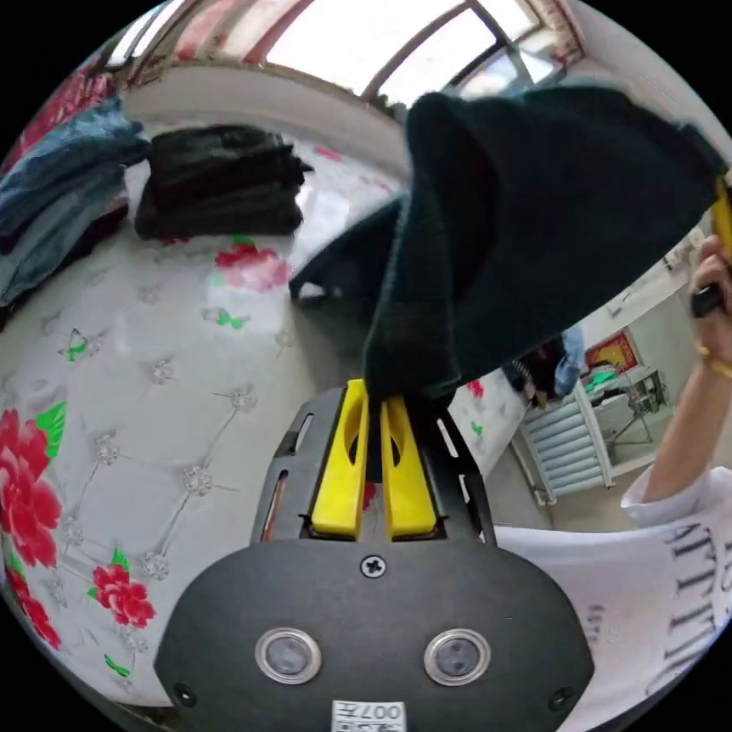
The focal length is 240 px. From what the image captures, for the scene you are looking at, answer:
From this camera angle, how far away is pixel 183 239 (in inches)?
17.00

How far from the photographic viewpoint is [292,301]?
0.51 metres

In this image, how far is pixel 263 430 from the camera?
0.35 m

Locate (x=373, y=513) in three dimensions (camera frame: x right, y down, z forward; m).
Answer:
(0.010, 0.255, 0.367)

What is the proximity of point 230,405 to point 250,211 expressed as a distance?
487mm

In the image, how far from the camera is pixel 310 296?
1.785 feet

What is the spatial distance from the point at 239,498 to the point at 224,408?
0.14 metres

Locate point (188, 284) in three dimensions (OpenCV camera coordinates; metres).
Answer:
(-0.362, -0.170, 0.396)

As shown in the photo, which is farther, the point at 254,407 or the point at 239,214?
the point at 239,214

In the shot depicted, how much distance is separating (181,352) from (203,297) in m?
0.13

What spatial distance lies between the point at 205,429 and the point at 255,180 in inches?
22.69

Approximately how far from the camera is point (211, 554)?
8.62 inches

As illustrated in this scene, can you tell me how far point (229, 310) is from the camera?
422mm

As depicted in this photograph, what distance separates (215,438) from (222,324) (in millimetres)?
210

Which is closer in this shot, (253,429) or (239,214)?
(253,429)

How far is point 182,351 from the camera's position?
0.34 metres

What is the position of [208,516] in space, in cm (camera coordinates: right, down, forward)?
(-22.1, 20.2, 24.7)

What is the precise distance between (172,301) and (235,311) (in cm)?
13.1

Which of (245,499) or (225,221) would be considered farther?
(225,221)

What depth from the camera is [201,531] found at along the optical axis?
0.756ft

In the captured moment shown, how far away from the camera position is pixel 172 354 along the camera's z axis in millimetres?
325
